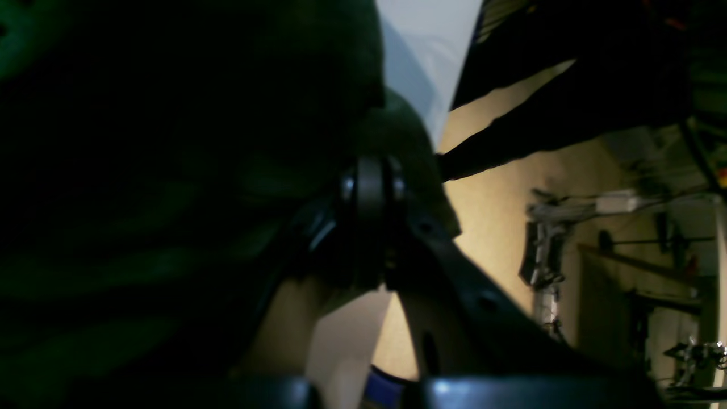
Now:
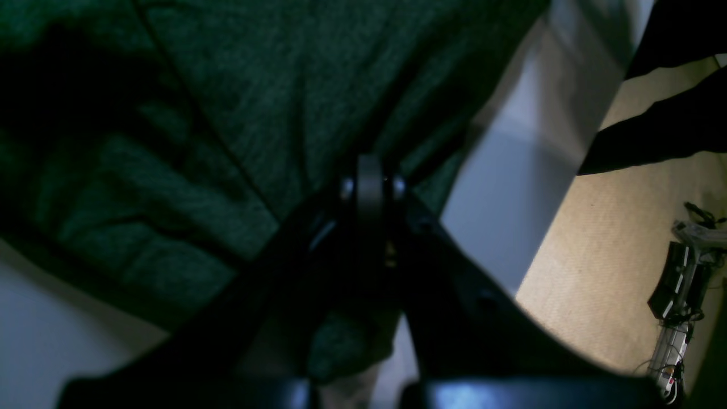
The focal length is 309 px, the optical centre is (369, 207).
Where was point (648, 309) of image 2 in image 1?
[519, 279]
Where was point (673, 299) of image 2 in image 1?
[537, 267]
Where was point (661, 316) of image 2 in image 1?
[530, 283]
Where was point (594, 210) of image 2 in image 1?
[469, 206]
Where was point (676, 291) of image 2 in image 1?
[537, 260]
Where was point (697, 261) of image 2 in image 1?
[550, 234]
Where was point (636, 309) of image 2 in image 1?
[511, 281]
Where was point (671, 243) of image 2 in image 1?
[527, 223]
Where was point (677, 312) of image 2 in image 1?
[542, 278]
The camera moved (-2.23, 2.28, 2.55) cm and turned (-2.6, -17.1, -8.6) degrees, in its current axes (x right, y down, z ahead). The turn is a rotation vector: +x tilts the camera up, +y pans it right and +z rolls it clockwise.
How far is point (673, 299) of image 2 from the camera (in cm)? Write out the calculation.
Same point in image 1: (537, 267)
Lens distortion: small
With the camera's turn undone = (537, 267) rotated by (2.6, 17.1, 8.6) degrees = (667, 304)
Parallax in x = 667 - 673 = -6 px, too small to triangulate
Depth ≈ 130.0 cm
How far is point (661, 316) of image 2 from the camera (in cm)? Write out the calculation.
Same point in image 1: (530, 283)
Lens distortion: small
With the camera's turn undone = (530, 283) rotated by (2.6, 17.1, 8.6) degrees = (653, 320)
Parallax in x = 653 - 661 = -8 px, too small to triangulate
Depth ≈ 128.4 cm
